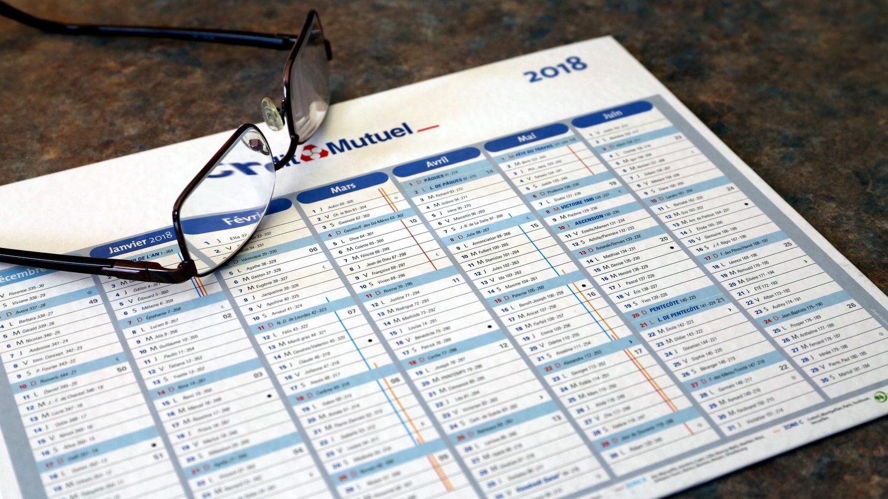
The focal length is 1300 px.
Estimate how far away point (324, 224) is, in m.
0.422
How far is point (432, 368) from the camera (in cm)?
38.1
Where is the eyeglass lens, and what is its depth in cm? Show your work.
Pixel: (227, 202)
Edges: (197, 269), (261, 136)
Span in pixels = √((261 - 197)² + (269 - 136)²) = 148 px
Physical span ≈ 4.6 cm
Depth = focal length × physical span / span in pixels = 1300 × 4.6 / 148 = 40.4 cm
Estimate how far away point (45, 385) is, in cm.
37.8
